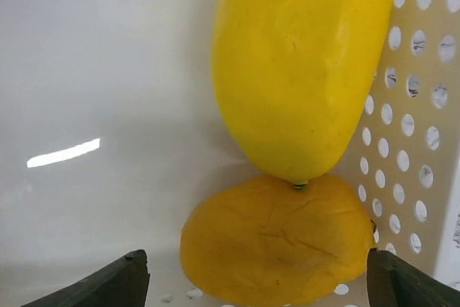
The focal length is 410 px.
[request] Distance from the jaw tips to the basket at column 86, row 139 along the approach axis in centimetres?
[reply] about 6.0 cm
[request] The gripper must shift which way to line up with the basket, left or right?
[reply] left
